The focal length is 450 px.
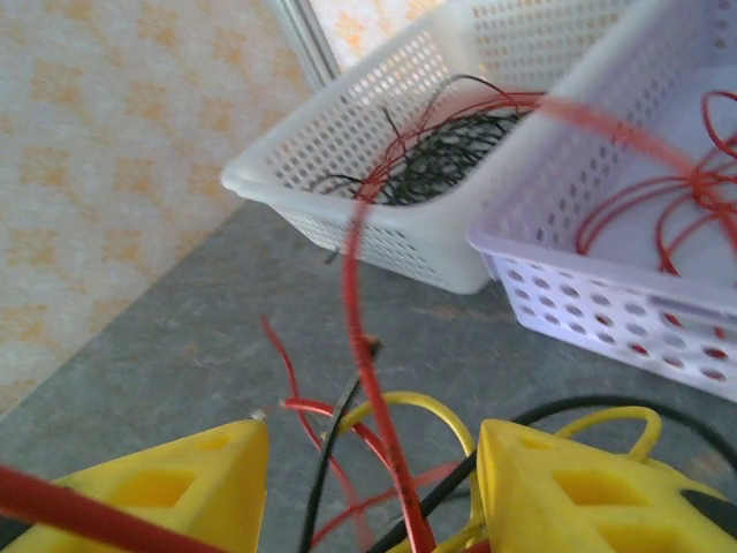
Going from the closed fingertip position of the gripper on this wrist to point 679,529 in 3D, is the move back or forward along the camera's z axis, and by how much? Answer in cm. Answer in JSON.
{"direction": "back", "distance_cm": 3.7}

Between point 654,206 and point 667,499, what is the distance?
287 mm

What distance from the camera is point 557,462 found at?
71 mm

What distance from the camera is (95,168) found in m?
0.549

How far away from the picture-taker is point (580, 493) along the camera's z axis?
0.235 ft

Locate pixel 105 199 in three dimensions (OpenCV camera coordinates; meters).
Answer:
(-0.338, -0.092, 0.564)

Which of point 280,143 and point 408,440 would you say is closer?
point 408,440

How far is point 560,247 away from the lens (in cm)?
29.3

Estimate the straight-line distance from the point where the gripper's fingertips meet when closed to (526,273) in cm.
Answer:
15.7

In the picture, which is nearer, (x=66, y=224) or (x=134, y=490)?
(x=134, y=490)

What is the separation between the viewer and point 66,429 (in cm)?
40.0

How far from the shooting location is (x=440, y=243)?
0.251 metres

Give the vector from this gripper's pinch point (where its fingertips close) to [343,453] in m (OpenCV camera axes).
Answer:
(-0.018, 0.072, 0.173)

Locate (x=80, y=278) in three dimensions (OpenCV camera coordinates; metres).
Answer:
(-0.370, 0.007, 0.563)

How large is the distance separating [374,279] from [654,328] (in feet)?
0.708

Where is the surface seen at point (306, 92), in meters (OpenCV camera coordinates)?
(-0.107, -0.290, 0.723)

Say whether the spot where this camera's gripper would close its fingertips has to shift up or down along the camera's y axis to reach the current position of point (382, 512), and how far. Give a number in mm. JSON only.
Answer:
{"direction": "down", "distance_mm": 88}

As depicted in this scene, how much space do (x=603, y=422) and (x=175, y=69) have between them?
2.046 feet

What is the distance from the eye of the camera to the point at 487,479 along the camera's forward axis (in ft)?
0.289

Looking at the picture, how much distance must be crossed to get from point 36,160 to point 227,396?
1.276 ft

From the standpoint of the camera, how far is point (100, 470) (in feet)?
0.227

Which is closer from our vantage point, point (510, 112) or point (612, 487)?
point (612, 487)

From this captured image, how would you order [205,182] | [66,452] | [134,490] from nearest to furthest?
[134,490], [66,452], [205,182]

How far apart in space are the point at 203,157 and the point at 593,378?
579 millimetres

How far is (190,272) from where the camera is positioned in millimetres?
522

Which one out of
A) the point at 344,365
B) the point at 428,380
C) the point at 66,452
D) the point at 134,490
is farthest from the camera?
the point at 66,452

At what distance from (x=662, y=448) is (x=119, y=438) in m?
0.375
